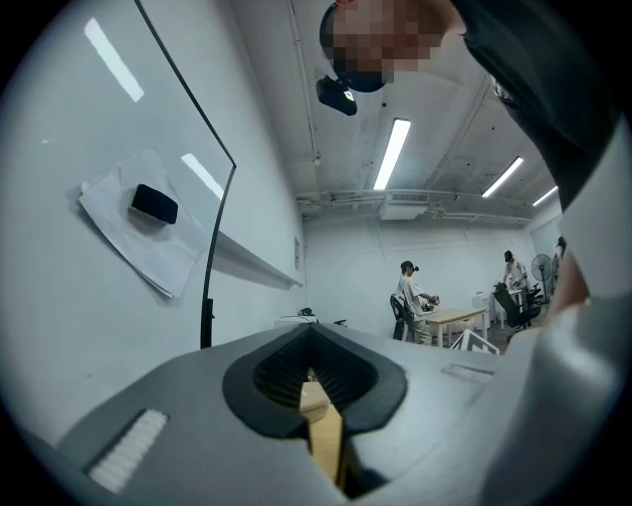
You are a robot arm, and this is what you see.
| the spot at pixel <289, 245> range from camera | 2.16 meters |
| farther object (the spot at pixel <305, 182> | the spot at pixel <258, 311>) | The spot at pixel <305, 182> |
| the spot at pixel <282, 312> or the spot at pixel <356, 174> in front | The spot at pixel <282, 312> |
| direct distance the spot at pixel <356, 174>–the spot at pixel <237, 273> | 2.65 meters |
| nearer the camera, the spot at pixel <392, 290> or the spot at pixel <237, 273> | The spot at pixel <237, 273> |
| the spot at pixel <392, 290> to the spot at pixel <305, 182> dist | 2.73 meters |
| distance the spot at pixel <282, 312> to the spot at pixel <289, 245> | 0.94 meters |
